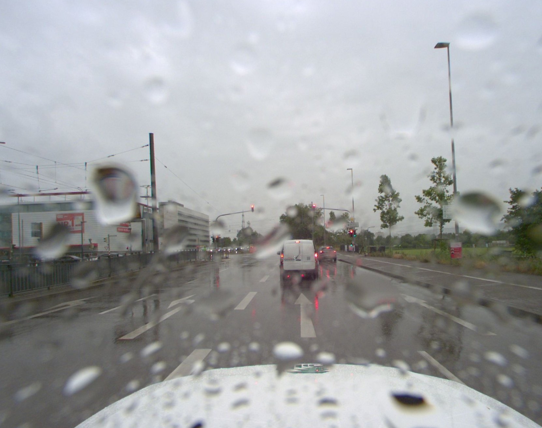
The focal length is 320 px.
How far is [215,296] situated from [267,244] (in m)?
4.99

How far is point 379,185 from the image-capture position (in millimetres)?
33288

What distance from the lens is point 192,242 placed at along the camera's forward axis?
6343 cm

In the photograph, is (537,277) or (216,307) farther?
(537,277)

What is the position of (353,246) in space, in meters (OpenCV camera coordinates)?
(10.38, 4.05, 38.63)

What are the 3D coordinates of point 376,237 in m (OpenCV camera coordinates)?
(13.06, 2.93, 38.07)

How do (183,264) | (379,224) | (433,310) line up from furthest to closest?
(379,224) → (183,264) → (433,310)

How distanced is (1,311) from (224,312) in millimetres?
5839

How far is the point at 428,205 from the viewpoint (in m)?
21.5

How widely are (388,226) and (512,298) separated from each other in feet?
85.6

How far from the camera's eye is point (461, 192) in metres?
21.3

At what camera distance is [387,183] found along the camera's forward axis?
3280 cm

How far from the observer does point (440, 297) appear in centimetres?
817

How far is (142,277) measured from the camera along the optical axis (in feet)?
53.8

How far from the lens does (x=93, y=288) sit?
489 inches

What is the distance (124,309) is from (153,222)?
13.4 meters

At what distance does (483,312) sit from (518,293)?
6.60 feet

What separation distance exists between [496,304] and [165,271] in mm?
16948

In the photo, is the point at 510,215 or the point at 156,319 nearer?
the point at 156,319

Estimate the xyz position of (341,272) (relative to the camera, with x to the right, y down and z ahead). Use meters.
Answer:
(8.91, 7.35, 38.51)

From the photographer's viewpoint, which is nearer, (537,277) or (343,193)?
(537,277)

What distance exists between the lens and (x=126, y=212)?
18612 millimetres

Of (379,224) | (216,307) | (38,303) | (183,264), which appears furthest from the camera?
(379,224)
